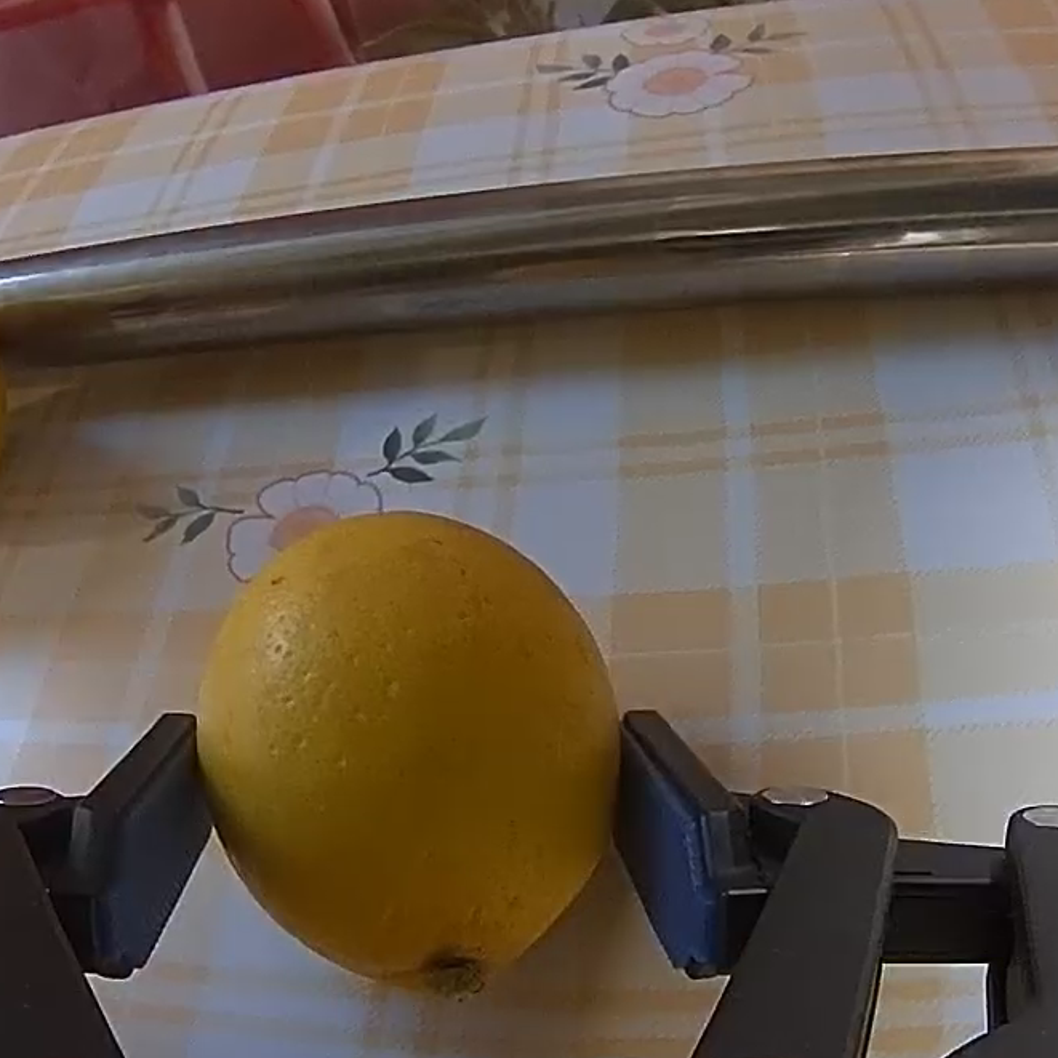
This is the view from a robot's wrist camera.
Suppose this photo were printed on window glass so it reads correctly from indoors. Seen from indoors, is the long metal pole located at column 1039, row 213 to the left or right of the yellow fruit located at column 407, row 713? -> Right
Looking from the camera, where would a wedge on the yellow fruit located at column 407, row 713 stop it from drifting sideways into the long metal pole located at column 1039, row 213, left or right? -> Right
